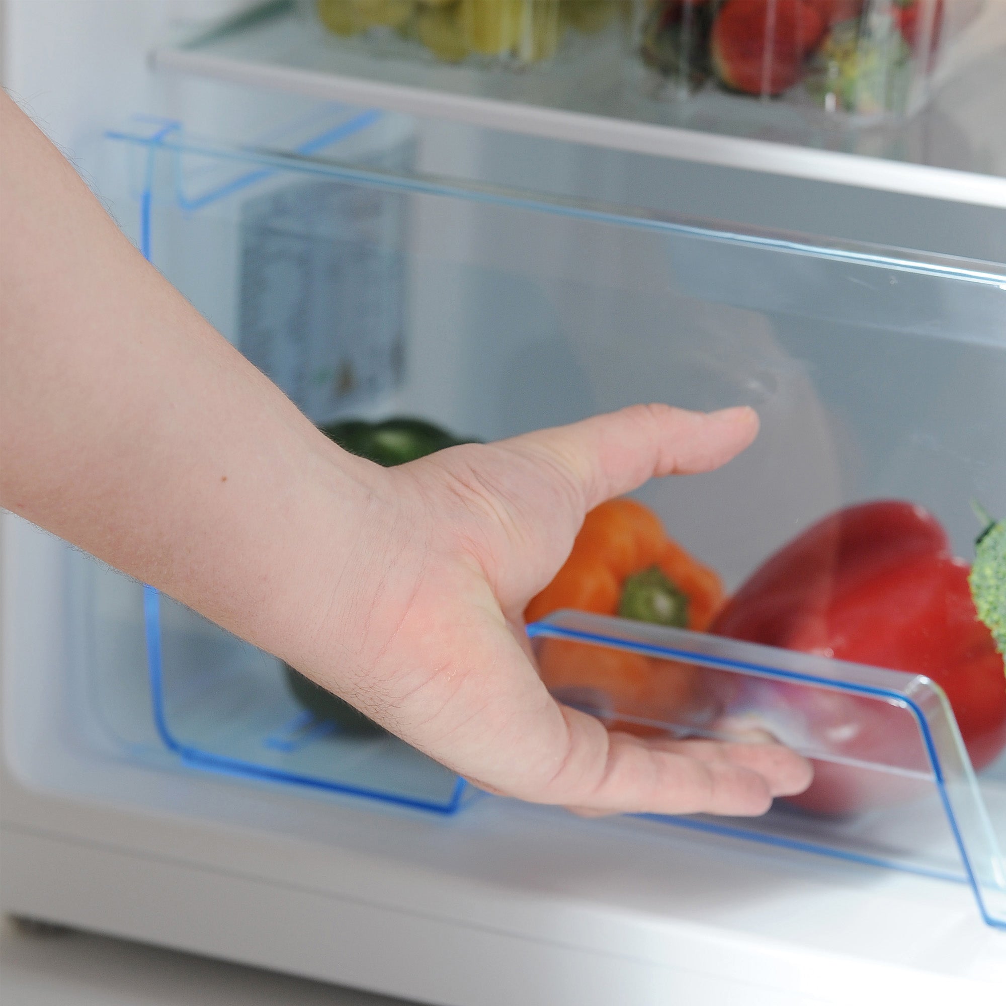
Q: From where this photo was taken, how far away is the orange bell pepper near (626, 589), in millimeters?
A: Close to 759 millimeters.
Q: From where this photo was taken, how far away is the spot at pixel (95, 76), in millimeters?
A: Close to 726 millimeters.
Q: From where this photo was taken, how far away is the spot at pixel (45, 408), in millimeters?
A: Close to 565 millimeters.
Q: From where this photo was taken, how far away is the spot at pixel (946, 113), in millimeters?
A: Close to 733 millimeters.
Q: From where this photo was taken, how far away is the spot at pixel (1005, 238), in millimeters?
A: Close to 679 millimeters.
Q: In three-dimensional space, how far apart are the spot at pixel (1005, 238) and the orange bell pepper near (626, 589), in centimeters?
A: About 19 centimeters, straight-line.
